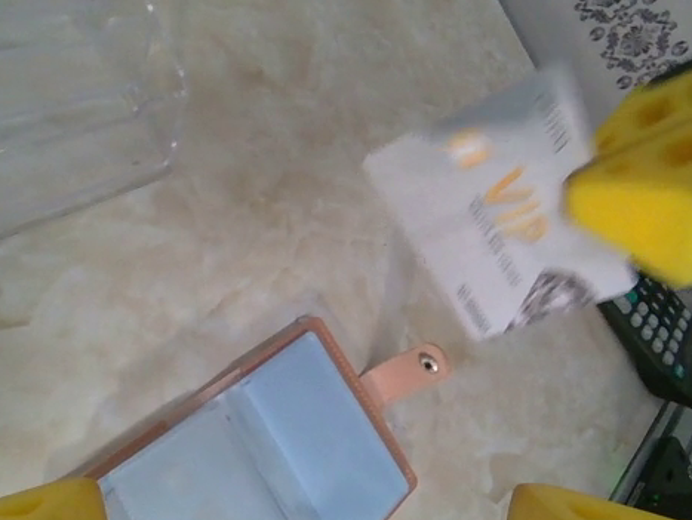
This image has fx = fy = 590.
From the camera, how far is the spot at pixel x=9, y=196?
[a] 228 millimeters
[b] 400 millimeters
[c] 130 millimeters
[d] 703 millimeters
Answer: a
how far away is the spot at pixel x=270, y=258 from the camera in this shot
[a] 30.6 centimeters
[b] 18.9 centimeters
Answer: a
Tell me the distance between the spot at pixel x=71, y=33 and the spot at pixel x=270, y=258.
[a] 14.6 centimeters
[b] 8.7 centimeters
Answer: a
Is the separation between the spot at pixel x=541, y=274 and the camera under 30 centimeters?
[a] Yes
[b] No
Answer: a
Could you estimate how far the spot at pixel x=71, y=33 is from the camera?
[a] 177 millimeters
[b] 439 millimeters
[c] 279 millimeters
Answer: c
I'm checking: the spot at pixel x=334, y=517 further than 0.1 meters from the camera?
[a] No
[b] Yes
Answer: b
